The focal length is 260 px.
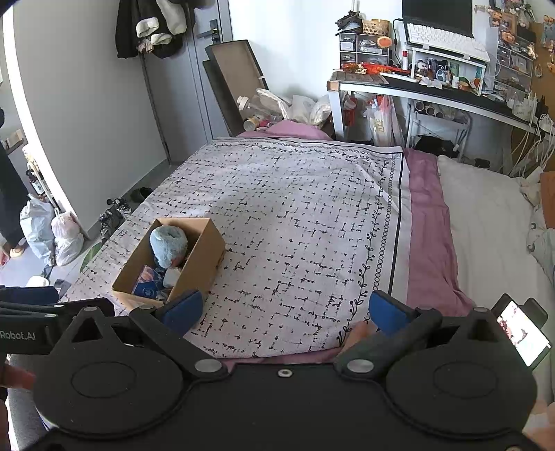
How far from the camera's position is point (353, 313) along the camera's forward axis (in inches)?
16.18

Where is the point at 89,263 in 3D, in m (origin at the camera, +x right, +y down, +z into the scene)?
(-0.529, 0.094, 0.547)

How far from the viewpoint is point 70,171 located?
3.642ft

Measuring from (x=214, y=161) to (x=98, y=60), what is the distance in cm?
120.5

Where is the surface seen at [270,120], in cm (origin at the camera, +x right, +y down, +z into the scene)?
(-6.9, -50.3, 113.2)

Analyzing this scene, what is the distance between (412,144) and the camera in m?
1.119

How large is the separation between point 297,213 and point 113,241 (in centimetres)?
50.9

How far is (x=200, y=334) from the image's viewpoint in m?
0.407

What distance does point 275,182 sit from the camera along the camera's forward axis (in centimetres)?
72.1

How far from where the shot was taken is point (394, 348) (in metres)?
0.062

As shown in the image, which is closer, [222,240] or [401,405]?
[401,405]

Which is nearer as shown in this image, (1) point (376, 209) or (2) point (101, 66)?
(1) point (376, 209)

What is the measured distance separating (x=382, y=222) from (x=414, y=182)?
0.214 meters

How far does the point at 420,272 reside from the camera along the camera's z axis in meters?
0.439

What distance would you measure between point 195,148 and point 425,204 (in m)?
1.633

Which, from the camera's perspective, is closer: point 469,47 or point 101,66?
point 469,47

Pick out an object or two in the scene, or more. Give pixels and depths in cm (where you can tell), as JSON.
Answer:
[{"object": "plush", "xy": [168, 244], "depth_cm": 46.1}, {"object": "phone", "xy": [523, 334]}]

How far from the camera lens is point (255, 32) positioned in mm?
1078
